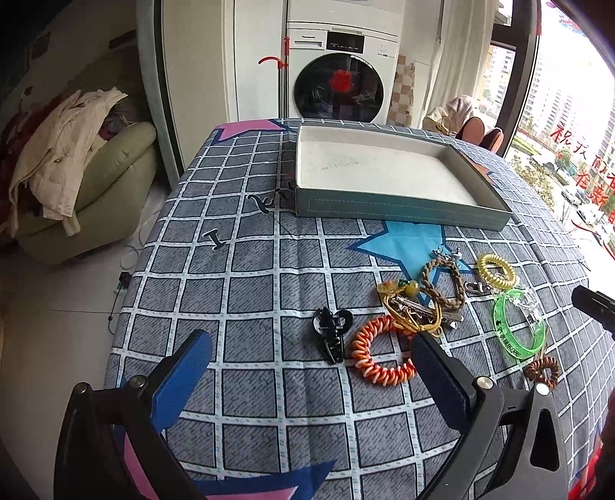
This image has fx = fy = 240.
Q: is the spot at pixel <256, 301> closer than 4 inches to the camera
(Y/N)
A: N
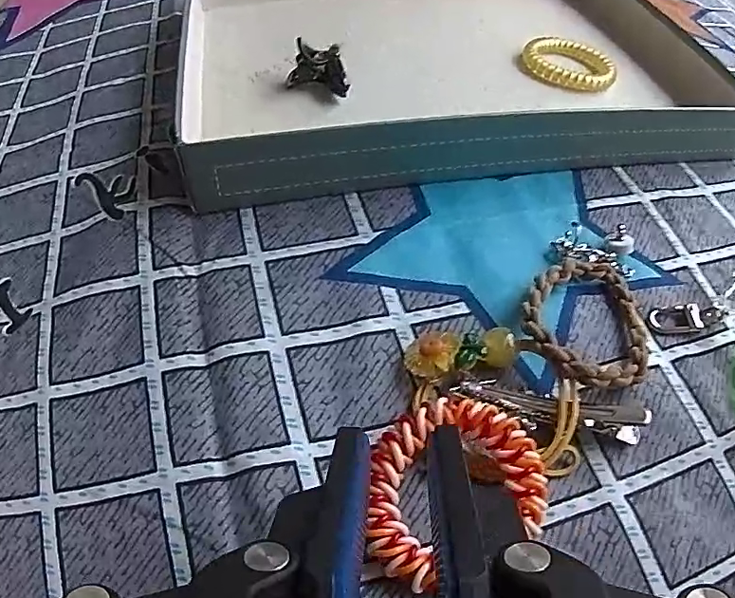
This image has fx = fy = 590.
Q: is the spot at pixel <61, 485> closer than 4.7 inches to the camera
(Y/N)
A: N
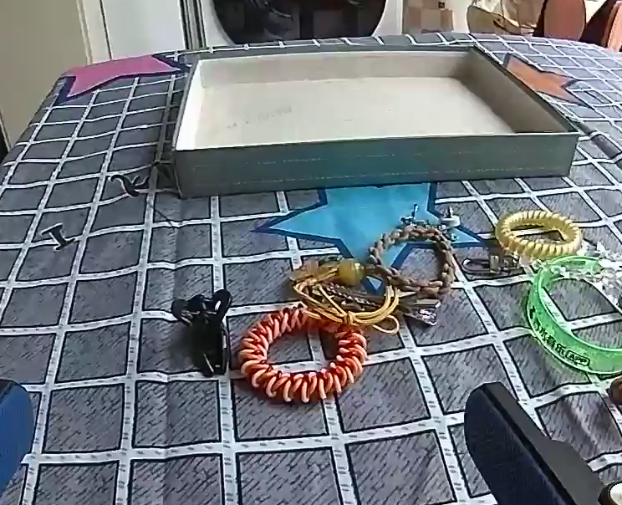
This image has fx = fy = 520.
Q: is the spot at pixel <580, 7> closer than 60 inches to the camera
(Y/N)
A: Y
